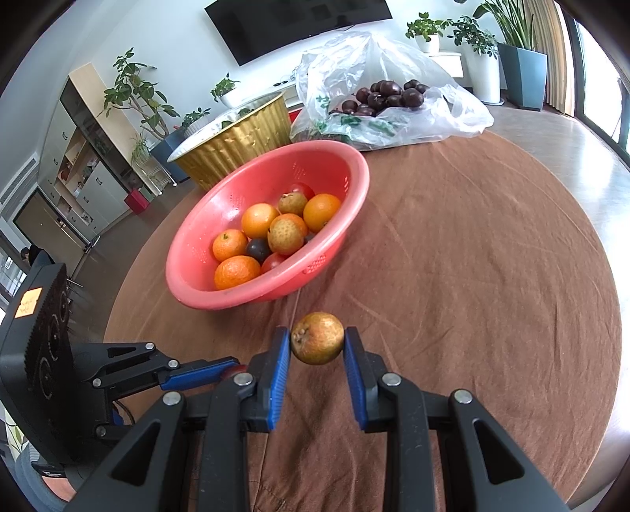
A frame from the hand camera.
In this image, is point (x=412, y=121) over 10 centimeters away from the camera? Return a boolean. True
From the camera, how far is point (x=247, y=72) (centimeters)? 150.0 centimeters.
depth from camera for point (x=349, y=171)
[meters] 0.173 meters.
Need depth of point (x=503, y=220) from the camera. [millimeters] 157 millimeters.
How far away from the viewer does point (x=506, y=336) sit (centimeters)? 11.3 centimeters.
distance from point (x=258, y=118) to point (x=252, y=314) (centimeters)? 27.5 centimeters.
